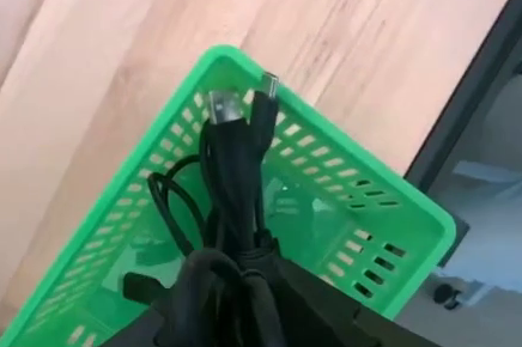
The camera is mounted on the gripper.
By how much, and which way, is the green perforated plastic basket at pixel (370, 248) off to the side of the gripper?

Around 2.4 inches right.

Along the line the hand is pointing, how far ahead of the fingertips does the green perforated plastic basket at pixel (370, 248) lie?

Around 2.3 inches forward.

